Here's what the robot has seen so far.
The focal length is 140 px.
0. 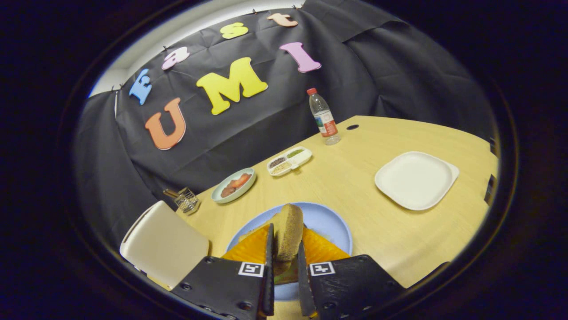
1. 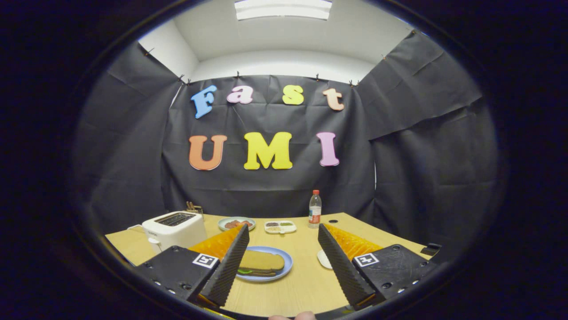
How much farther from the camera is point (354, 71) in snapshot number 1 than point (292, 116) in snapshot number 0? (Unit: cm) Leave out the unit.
40.6
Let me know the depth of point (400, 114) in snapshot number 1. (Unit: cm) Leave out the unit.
74.2
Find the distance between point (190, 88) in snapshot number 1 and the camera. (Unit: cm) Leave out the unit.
96.4
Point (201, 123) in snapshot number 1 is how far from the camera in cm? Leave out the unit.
99.5
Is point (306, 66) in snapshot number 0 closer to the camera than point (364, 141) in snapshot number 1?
Yes
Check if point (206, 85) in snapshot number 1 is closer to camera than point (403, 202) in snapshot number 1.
No
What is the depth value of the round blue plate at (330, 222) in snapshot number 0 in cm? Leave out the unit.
19.1
